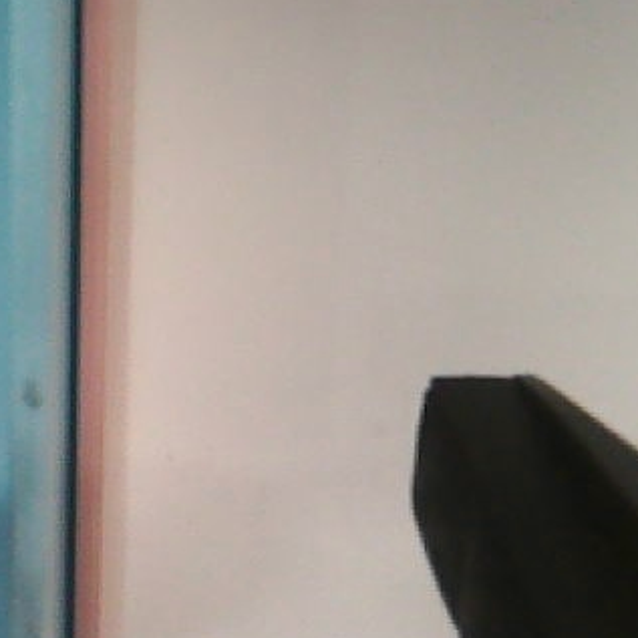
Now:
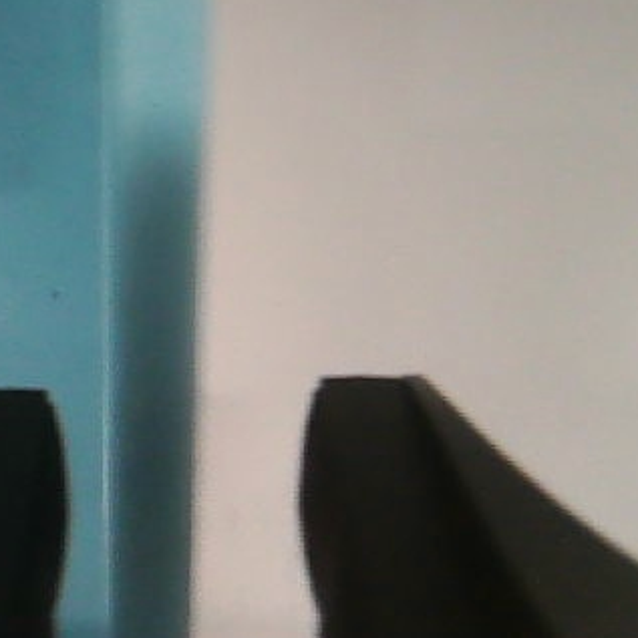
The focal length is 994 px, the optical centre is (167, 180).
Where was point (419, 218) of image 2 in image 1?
[349, 218]
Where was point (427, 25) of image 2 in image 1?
[350, 69]
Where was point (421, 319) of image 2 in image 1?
[354, 302]
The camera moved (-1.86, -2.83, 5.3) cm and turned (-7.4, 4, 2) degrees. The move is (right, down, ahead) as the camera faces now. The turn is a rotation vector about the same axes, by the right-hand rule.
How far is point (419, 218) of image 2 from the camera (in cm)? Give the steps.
Match in image 1: (349, 218)
Lens distortion: small
Corrected for the turn = (349, 218) rotated by (7.4, -4, -2) degrees = (278, 84)
Shift in x = 278 - 419 = -141 px
Pixels from centre = 278 - 167 = 111 px
Depth = (focal length × move right - pixels from centre × move ahead) / shift = (994 × (-1.86) - 111 × 5.3) / (-141) = (-1848.84 - 588.3) / (-141) = -2437.14 / (-141) = 17.3 cm
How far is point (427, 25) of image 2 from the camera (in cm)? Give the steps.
Match in image 1: (350, 69)
Lens distortion: small
Corrected for the turn = (350, 69) rotated by (7.4, -4, -2) degrees = (276, -67)
Shift in x = 276 - 427 = -151 px
Pixels from centre = 276 - 167 = 109 px
Depth = (focal length × move right - pixels from centre × move ahead) / shift = (994 × (-1.86) - 109 × 5.3) / (-151) = (-1848.84 - 577.7) / (-151) = -2426.54 / (-151) = 16.1 cm
